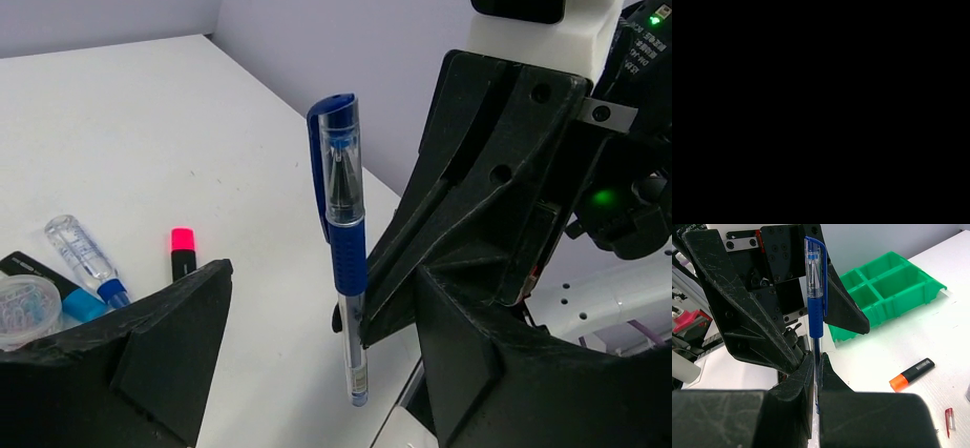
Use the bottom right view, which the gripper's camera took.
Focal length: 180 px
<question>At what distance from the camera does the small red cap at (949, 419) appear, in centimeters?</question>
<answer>32.8 cm.</answer>
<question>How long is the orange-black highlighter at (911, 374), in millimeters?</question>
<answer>107 mm.</answer>
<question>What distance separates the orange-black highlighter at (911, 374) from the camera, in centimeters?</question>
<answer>39.7 cm.</answer>
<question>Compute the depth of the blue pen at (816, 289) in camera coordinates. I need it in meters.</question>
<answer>0.117 m.</answer>
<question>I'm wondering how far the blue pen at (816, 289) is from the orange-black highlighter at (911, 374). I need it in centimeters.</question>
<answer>36.1 cm.</answer>
